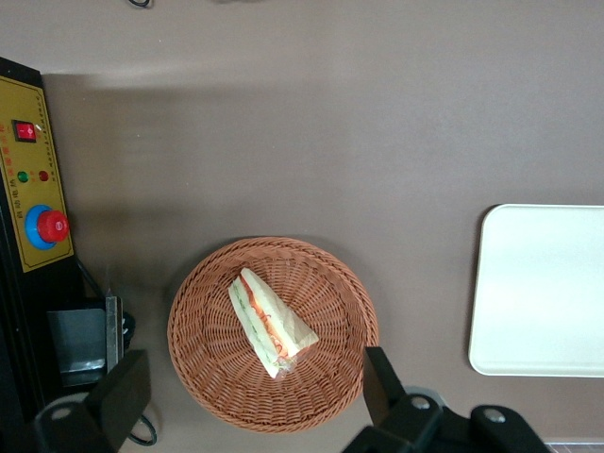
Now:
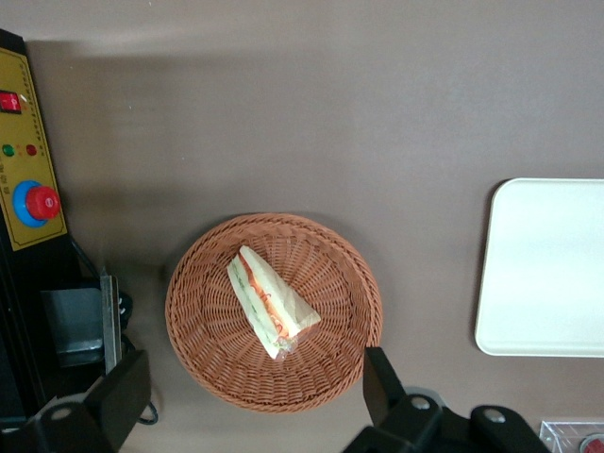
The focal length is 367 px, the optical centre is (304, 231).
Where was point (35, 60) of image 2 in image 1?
[50, 92]
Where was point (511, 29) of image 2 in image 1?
[496, 67]
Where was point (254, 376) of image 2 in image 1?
[253, 395]
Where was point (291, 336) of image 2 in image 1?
[290, 356]
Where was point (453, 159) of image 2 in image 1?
[444, 185]
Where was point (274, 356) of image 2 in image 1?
[273, 375]
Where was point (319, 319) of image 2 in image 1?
[317, 339]
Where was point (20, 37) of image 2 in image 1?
[37, 71]
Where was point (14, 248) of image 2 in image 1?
[24, 270]
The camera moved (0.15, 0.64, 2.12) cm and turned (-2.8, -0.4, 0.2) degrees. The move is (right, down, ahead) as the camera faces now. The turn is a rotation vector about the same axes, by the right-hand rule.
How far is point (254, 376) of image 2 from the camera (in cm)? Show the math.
In image 1: (253, 395)
Lens distortion: small
Corrected for the turn = (253, 395) rotated by (2.8, 0.4, -0.2) degrees = (257, 374)
Parallax in x = 257 - 254 = 3 px, too small to triangulate
Estimated depth ≈ 55.5 cm
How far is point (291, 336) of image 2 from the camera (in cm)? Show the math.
In image 1: (290, 356)
Lens distortion: small
Corrected for the turn = (290, 356) rotated by (2.8, 0.4, -0.2) degrees = (293, 336)
Parallax in x = 293 - 291 = 2 px, too small to triangulate
Estimated depth ≈ 41.4 cm
